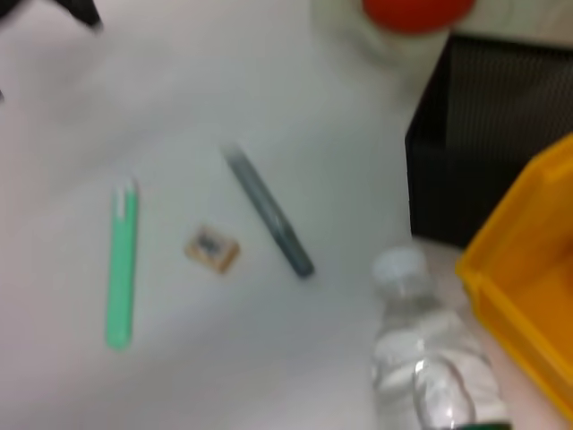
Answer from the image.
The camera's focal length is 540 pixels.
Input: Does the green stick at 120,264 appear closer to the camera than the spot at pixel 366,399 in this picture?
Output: nope
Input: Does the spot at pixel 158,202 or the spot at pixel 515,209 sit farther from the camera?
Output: the spot at pixel 158,202
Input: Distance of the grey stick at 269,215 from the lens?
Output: 357mm
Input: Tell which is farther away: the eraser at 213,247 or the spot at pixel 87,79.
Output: the spot at pixel 87,79
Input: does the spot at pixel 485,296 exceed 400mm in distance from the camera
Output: nope
